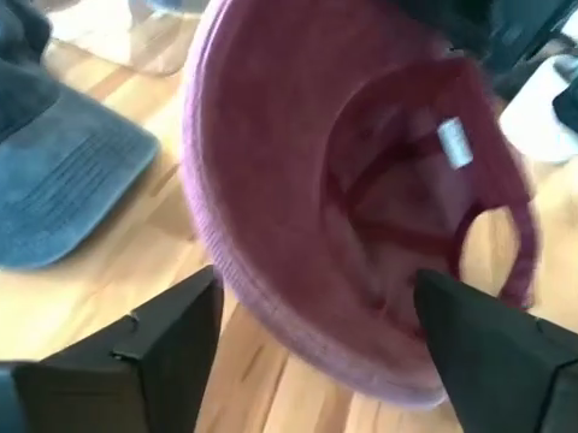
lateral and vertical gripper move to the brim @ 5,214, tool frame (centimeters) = left by 18.5, then down by 2.1
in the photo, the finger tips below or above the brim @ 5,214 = below
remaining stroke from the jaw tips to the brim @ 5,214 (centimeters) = 12.3
